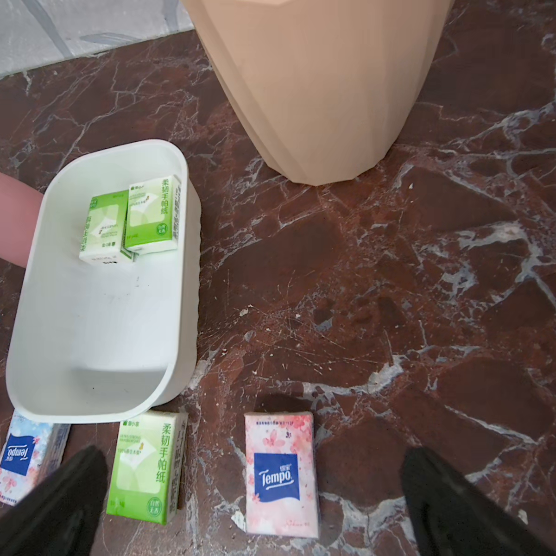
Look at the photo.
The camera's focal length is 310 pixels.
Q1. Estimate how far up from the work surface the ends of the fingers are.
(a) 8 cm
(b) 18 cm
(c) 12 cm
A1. (b)

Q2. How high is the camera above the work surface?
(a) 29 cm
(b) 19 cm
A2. (a)

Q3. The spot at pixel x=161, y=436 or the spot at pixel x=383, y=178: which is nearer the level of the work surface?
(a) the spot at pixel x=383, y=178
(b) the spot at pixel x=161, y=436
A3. (a)

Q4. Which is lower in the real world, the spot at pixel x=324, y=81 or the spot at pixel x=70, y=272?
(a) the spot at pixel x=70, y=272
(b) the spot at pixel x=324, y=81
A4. (a)

